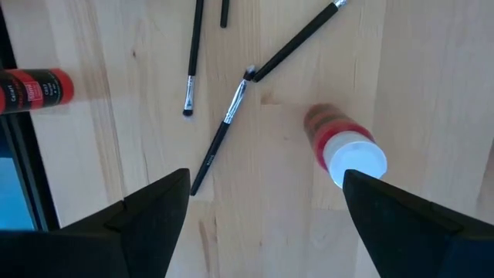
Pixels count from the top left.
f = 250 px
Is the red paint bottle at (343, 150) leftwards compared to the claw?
Nope
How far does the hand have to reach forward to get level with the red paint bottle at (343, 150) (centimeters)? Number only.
1.4
